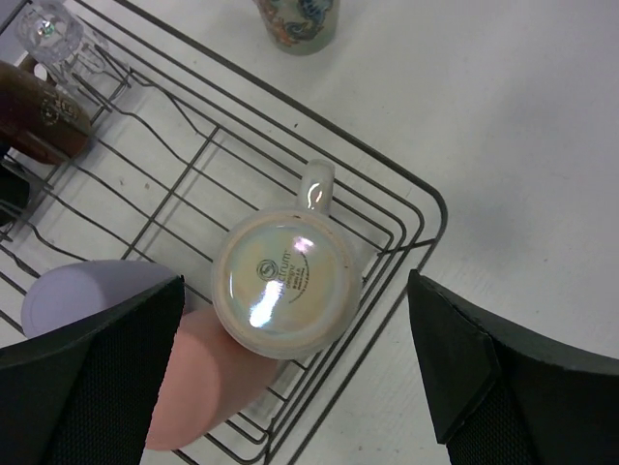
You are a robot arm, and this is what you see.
Prompt: Would a leftward sideways sweep of the gripper, in the camera's view, be the direction that could clip the pink tumbler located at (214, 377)?
Response: yes

Prompt: If you stood where the camera is, facing the same way, which way, left or right, would you turn your head to look straight at the pink tumbler?
Response: left

